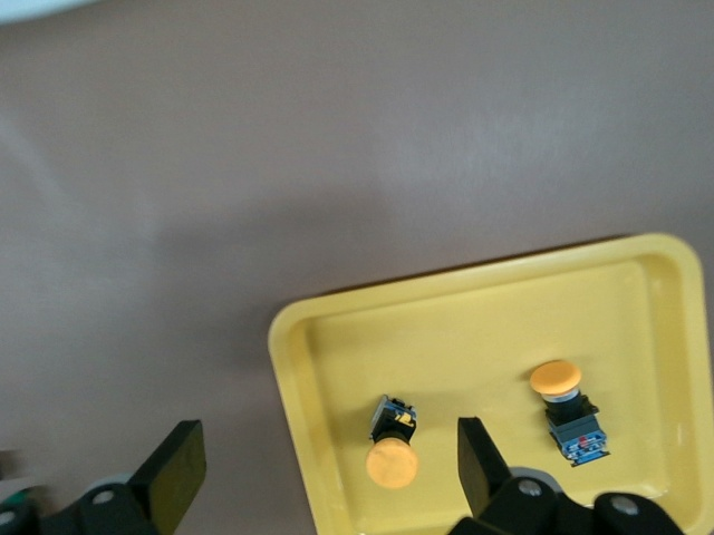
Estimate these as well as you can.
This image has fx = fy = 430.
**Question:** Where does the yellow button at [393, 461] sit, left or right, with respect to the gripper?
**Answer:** To center on the yellow button at [393, 461], the arm must translate right.

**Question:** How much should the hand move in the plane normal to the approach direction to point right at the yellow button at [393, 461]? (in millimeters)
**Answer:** In gripper coordinates, pointing the fingers straight at the yellow button at [393, 461] calls for a shift of 36 mm to the right and 95 mm down.

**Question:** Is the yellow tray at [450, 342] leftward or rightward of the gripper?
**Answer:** Measured against the claw, the yellow tray lies right.

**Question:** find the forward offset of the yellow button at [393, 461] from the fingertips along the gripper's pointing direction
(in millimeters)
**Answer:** The fingertips would come level with the yellow button at [393, 461] after a forward move of 135 mm.

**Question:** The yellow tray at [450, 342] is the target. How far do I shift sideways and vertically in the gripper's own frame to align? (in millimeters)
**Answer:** To line the gripper up with the yellow tray at [450, 342] in its own frame, it should move 90 mm to the right and 27 mm down.

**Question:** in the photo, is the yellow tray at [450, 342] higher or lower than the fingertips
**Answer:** The yellow tray at [450, 342] is higher in the photo.

